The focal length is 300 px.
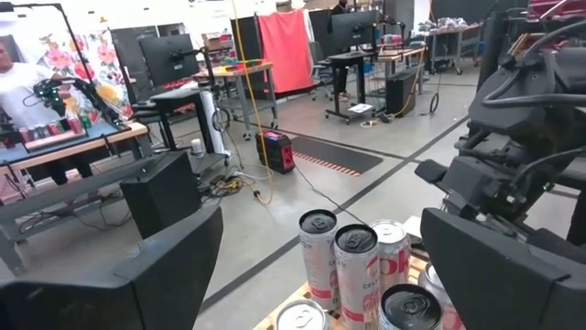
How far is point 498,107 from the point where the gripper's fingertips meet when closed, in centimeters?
24.1

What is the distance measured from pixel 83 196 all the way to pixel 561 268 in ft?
10.519

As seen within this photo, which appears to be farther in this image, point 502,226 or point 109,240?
point 109,240

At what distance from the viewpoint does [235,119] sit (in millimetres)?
5102

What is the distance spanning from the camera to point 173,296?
0.073 metres

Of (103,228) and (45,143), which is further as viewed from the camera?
(103,228)

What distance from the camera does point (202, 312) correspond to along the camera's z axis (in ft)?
5.674

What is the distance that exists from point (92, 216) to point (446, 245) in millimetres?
3104

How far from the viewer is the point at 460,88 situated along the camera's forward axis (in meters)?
5.287

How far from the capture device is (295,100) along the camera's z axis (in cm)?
603.7

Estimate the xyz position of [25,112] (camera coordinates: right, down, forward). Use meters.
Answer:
(-2.115, -0.433, 2.294)

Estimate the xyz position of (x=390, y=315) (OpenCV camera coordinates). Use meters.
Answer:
(0.087, 0.136, 0.272)

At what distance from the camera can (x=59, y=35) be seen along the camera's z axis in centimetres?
283.3

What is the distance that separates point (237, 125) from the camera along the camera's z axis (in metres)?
4.880

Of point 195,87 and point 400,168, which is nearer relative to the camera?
point 400,168

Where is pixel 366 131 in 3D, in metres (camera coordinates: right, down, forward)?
(0.961, -0.489, 4.014)

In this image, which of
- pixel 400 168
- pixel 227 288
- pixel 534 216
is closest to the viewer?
pixel 227 288

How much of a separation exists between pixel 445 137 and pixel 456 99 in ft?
5.417

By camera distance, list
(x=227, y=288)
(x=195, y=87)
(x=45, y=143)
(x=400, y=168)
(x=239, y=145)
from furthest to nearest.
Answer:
(x=239, y=145) → (x=195, y=87) → (x=400, y=168) → (x=45, y=143) → (x=227, y=288)

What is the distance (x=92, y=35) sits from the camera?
9.988 feet

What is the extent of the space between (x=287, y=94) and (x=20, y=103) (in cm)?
424.6

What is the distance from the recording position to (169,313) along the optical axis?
7.1 centimetres

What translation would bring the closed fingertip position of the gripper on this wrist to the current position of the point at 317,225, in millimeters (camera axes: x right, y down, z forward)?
(20, 61, 302)

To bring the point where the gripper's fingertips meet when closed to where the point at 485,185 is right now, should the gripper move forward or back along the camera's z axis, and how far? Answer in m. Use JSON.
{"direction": "forward", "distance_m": 0.161}

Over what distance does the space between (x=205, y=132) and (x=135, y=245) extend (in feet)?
4.933

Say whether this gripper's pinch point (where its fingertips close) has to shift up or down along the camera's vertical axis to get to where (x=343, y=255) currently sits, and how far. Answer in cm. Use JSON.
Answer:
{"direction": "down", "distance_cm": 8.7}

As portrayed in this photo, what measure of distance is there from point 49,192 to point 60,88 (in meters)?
0.847
